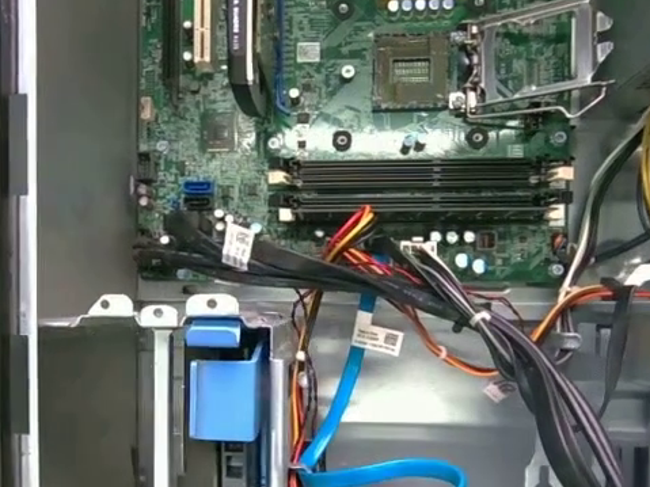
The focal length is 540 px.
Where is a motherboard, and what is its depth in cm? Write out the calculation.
Pixel: (299, 106)
Opposite edges: (140, 115), (570, 139)
Size in the image = √((570 - 140)² + (139 - 115)²) = 431 px
Real size ≈ 24.1 cm
Depth = focal length × real size / size in the image = 540 × 24.1 / 431 = 30.2 cm
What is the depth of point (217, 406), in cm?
17.5
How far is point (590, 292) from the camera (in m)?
0.27
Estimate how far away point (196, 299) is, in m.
0.17
